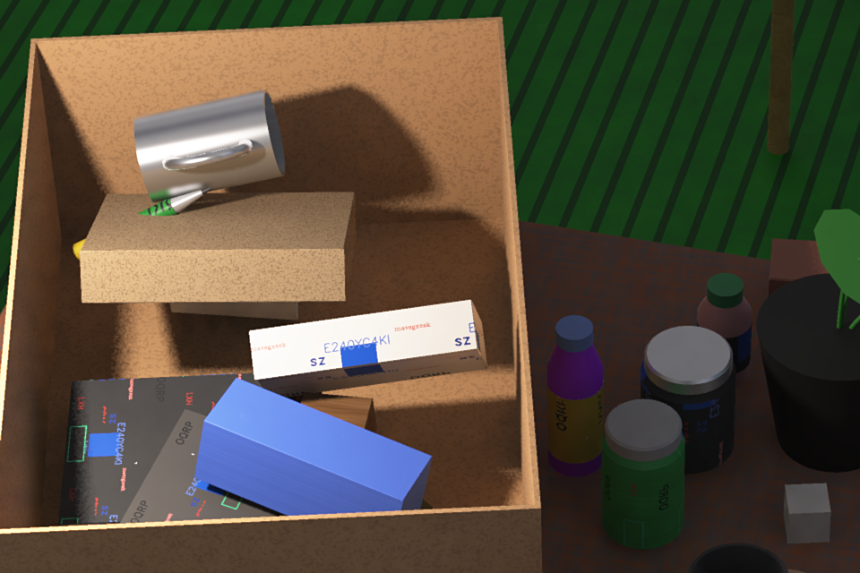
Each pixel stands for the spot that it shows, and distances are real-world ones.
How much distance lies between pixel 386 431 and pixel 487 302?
18.3 centimetres

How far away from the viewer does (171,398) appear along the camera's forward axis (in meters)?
2.864

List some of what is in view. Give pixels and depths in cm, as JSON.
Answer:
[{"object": "jar", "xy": [694, 390], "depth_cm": 284.5}, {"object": "box", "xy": [369, 349], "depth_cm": 276.7}]

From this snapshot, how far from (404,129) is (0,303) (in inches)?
56.68

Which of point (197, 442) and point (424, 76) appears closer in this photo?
point (197, 442)

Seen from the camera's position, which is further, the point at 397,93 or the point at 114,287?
the point at 397,93

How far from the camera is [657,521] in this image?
2818mm

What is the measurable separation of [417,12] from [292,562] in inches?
92.35

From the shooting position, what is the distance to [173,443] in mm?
2790

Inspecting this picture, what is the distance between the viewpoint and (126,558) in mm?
2588

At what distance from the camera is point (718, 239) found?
14.690 feet

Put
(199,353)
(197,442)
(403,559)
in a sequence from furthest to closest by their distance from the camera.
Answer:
1. (199,353)
2. (197,442)
3. (403,559)

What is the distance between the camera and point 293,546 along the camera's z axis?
2585mm

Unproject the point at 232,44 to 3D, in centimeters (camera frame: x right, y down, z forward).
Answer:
(-16.8, -20.6, 302.9)

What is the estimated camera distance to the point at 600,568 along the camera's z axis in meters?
2.830

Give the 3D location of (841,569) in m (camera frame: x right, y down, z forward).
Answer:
(0.325, 0.224, 2.819)

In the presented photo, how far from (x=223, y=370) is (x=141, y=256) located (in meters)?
0.215

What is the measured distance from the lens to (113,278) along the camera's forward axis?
9.320 feet
